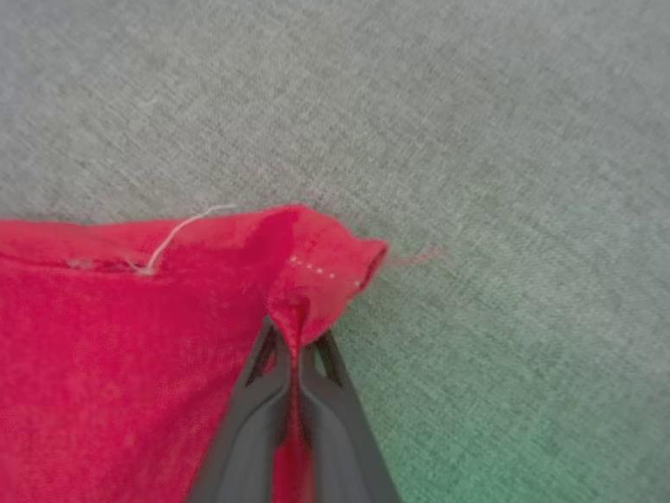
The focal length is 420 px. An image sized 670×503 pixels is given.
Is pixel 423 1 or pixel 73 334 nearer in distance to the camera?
pixel 73 334

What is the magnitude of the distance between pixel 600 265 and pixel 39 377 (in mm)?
149

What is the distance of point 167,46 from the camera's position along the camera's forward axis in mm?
120

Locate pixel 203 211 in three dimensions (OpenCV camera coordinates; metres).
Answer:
(-0.035, -0.011, 0.110)

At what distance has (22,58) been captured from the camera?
11.4 cm

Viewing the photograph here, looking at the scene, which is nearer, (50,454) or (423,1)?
(50,454)

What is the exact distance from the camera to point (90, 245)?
0.100 metres

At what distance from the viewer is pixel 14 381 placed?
94 mm

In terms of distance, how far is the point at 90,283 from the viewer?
9.9 cm

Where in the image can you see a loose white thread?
(160,251)

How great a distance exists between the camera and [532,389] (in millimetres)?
113

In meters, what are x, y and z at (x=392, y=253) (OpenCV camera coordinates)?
(0.015, 0.000, 0.115)

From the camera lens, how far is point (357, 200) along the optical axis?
0.116 metres

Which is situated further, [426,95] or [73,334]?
[426,95]

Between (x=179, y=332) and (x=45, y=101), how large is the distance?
7.8 cm

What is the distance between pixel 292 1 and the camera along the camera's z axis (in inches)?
5.11

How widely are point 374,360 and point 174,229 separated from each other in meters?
0.060

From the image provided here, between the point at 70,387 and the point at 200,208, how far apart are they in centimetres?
5.4
